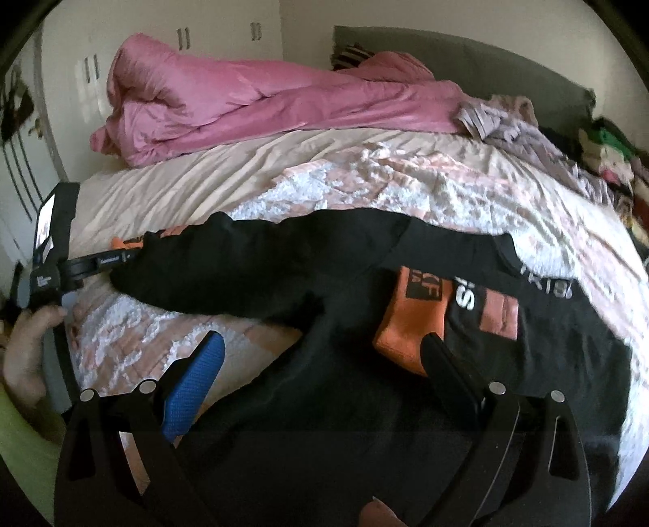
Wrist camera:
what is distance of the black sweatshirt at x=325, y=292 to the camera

18.6 cm.

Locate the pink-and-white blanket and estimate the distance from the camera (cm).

x=365, y=183, 37.1 cm

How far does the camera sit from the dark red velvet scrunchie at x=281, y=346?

Not in frame.

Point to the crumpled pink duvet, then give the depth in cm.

x=264, y=101, 62.3 cm

